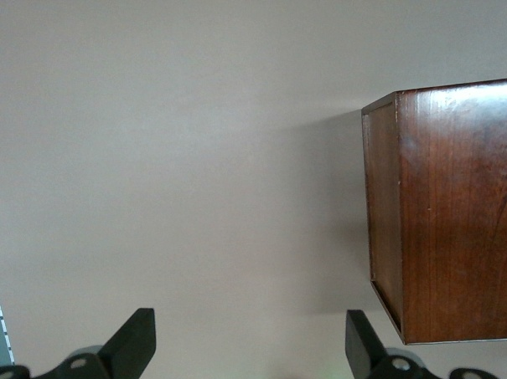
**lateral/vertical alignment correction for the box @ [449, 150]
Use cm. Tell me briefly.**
Correction is 23.2 centimeters right and 10.8 centimeters up.

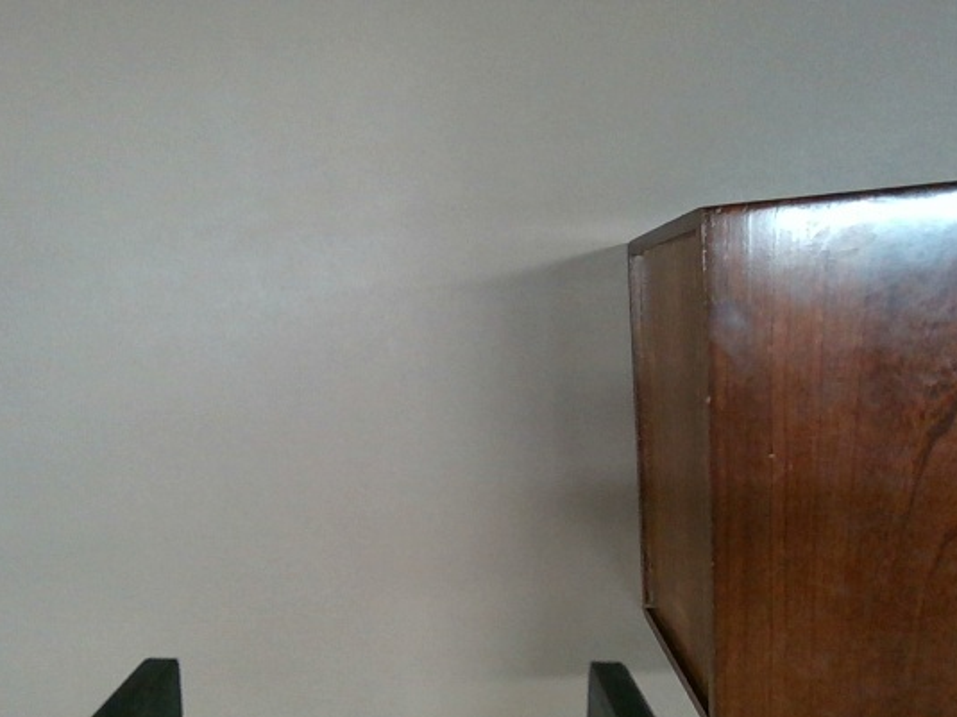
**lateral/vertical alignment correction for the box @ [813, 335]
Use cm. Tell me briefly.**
Correction is 23.7 centimeters right and 10.1 centimeters up.

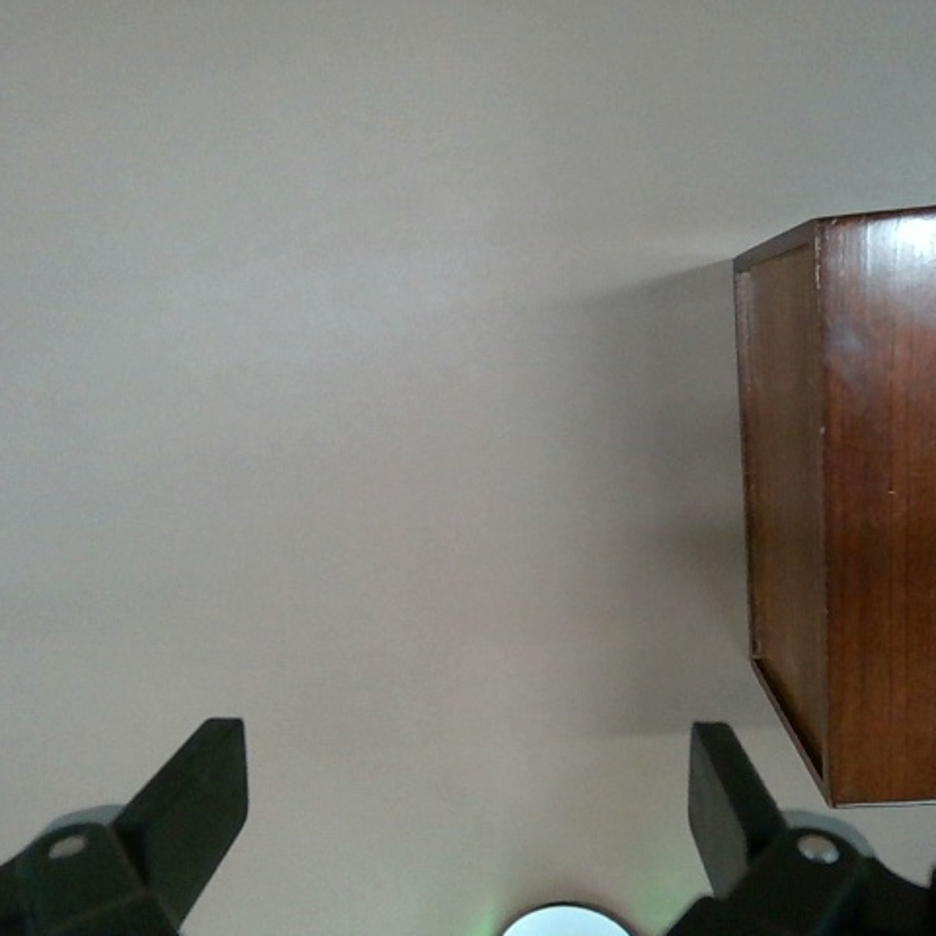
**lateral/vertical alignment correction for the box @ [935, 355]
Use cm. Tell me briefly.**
Correction is 23.5 centimeters right and 10.6 centimeters up.

